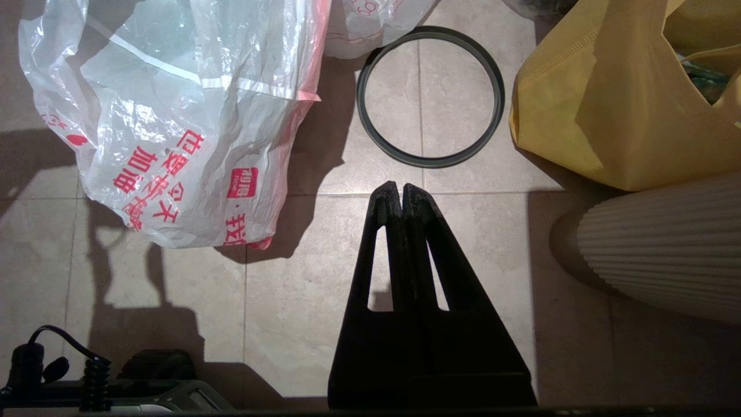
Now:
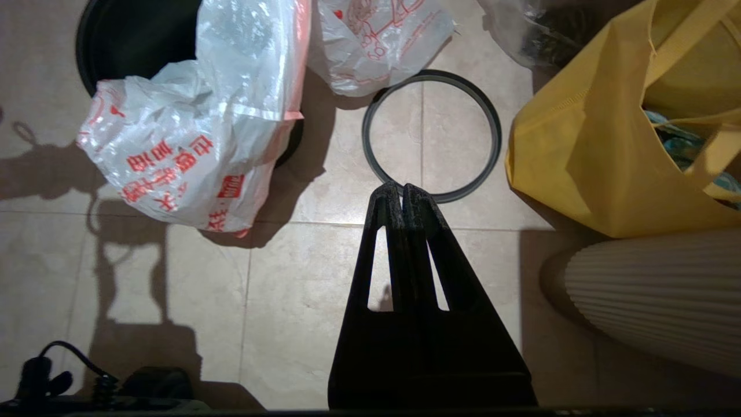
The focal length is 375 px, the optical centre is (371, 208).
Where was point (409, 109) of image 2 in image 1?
[405, 70]
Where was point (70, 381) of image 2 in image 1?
[66, 366]
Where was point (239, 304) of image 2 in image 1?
[238, 283]
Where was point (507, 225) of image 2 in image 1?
[514, 186]
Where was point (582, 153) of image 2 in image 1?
[592, 101]
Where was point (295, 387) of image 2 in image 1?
[301, 364]
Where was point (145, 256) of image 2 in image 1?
[139, 238]
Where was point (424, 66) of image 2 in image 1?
[419, 22]
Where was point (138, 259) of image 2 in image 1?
[132, 242]
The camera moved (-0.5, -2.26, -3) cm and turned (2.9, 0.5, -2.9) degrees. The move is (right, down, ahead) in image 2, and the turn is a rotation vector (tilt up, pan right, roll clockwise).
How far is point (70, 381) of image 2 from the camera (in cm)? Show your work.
Match in image 1: (66, 366)
Lens distortion: small
Without the rotation = (66, 366) rotated by (-2.9, -0.5, 2.9) degrees = (45, 374)
Shift in x = 45 - 70 = -25 px
Pixels from centre = 45 - 371 = -326 px
Depth = (focal length · move right - pixels from centre · move ahead) / shift = (375 · (-0.5) - (-326) · (-3)) / (-25) = (-187.5 - 978) / (-25) = -1165.5 / (-25) = 46.6 cm
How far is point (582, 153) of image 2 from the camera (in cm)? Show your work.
Match in image 1: (592, 101)
Lens distortion: small
Without the rotation = (592, 101) rotated by (-2.9, -0.5, 2.9) degrees = (590, 133)
Shift in y = 133 - 153 = -20 px
Pixels from centre = 133 - 208 = -75 px
Depth = (focal length · move down - pixels from centre · move ahead) / shift = (375 · (-2.26) - (-75) · (-3)) / (-20) = (-847.5 - 225) / (-20) = -1072.5 / (-20) = 53.6 cm
